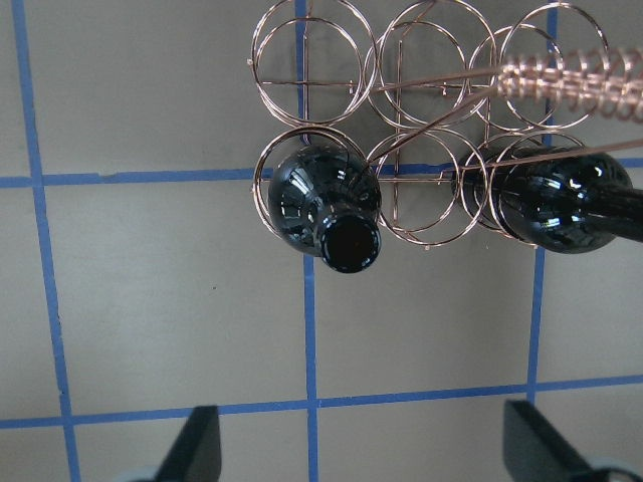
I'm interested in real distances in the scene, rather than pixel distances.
**Question:** Between the spot at pixel (9, 113) and the spot at pixel (151, 173), what's the distance? Round it. Write numbers in words.
**Answer:** Five inches.

**Question:** How far does the camera sit from the spot at pixel (185, 304)? Round it. Write numbers in words.
**Answer:** Eighteen inches.

**Question:** How far does the camera sit from the spot at pixel (151, 173)? Round it. Write numbers in words.
**Answer:** Seventeen inches.

**Question:** I'd like the distance from the camera to the spot at pixel (621, 140). Round it. Write numbers in words.
**Answer:** Eighteen inches.

**Question:** Give the depth of the spot at pixel (9, 113) relative to the camera. Round it. Write numbers in words.
**Answer:** Sixteen inches.

**Question:** Give the depth of the spot at pixel (12, 448) relative to the camera. Round it. Write numbers in words.
**Answer:** Eighteen inches.

**Question:** What distance is the spot at pixel (518, 346) from the camera at? Round it. Write numbers in words.
**Answer:** Nineteen inches.

**Question:** How far from the camera would you say the spot at pixel (512, 242) is? Round it. Write numbers in words.
**Answer:** Nineteen inches.

